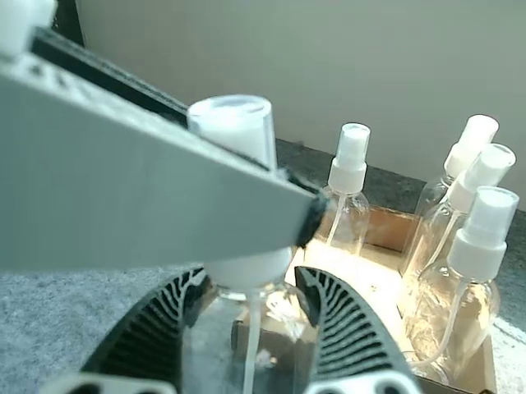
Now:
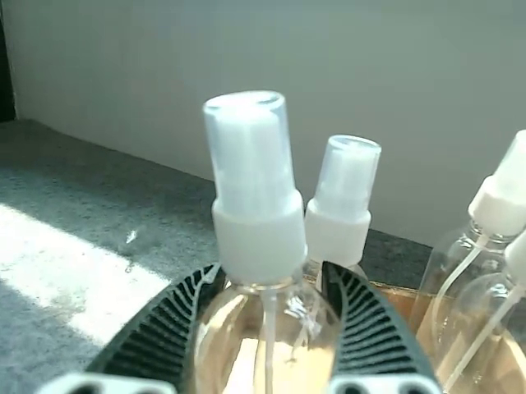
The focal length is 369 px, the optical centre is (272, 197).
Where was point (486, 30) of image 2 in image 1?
[476, 13]
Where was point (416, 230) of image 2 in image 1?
[421, 173]
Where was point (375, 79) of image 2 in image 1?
[388, 52]
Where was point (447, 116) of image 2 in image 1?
[446, 82]
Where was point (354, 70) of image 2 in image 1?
[372, 44]
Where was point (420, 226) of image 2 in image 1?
[424, 170]
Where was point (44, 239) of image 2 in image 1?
hidden
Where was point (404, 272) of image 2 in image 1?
[407, 205]
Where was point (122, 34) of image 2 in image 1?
[178, 15]
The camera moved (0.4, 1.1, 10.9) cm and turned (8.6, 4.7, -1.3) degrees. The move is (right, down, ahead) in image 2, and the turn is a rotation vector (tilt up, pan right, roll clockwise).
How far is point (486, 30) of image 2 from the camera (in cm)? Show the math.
In image 1: (476, 13)
Lens distortion: small
Corrected for the turn = (476, 13) rotated by (-8.6, -4.7, 1.3) degrees = (431, 87)
Parallax in y = 87 − 30 = 57 px
Pixels from centre = 87 − 197 = -110 px
Depth = (focal length × move down − pixels from centre × move ahead) / parallax = (369 × 1.1 − (-110) × 10.9) / 57 = (405.9 − (-1199)) / 57 = 1604.9 / 57 = 28.2 cm
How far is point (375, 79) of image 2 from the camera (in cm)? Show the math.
In image 1: (388, 52)
Lens distortion: small
Corrected for the turn = (388, 52) rotated by (-8.6, -4.7, 1.3) degrees = (354, 117)
Parallax in y = 117 − 79 = 38 px
Pixels from centre = 117 − 197 = -80 px
Depth = (focal length × move down − pixels from centre × move ahead) / parallax = (369 × 1.1 − (-80) × 10.9) / 38 = (405.9 − (-872)) / 38 = 1277.9 / 38 = 33.6 cm
